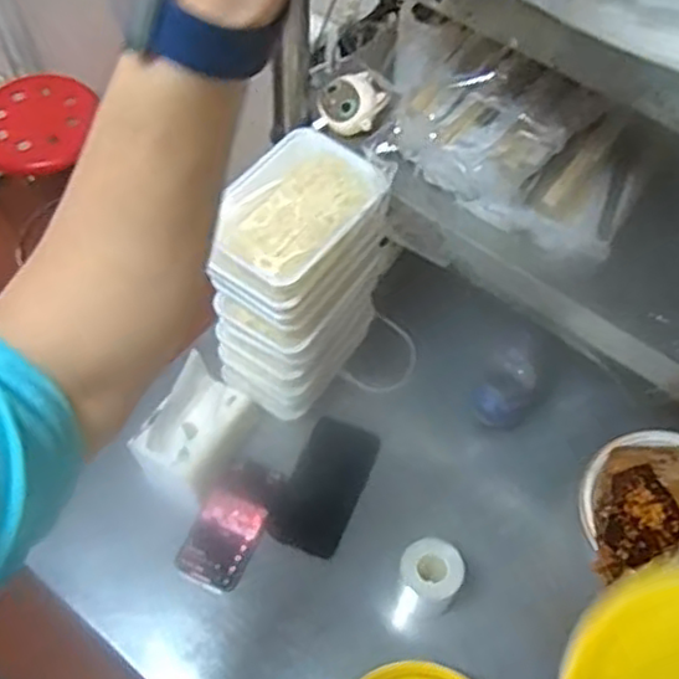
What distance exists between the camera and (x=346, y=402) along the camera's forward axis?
2.984 feet

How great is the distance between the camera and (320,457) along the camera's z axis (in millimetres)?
888

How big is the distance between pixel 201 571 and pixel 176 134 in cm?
61.3

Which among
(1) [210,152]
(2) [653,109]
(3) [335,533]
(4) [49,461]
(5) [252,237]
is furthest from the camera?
(3) [335,533]

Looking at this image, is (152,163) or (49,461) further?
(49,461)

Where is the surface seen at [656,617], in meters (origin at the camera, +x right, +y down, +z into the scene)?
(0.169, 0.149, 0.421)

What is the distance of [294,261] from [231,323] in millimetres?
160

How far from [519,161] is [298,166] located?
0.202 m

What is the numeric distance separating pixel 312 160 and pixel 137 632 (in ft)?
1.660

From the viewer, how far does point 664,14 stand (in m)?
0.484

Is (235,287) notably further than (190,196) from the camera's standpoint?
Yes

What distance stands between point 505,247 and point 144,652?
0.541m

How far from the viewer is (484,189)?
73.4cm

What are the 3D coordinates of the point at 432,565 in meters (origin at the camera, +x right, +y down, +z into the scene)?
(0.090, 0.218, 0.755)

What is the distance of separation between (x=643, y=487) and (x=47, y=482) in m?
0.650

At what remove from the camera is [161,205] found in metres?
0.322

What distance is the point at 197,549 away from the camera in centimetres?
82.6

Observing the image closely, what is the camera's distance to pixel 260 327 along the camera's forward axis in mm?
795

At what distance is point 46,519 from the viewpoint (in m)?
0.385

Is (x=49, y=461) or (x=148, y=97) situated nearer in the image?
(x=148, y=97)

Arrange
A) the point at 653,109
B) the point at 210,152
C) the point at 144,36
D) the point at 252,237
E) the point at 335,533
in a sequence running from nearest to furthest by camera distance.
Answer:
1. the point at 144,36
2. the point at 210,152
3. the point at 653,109
4. the point at 252,237
5. the point at 335,533

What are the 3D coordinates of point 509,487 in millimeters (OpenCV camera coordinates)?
(191, 166, 889)

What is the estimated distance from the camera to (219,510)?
0.847m
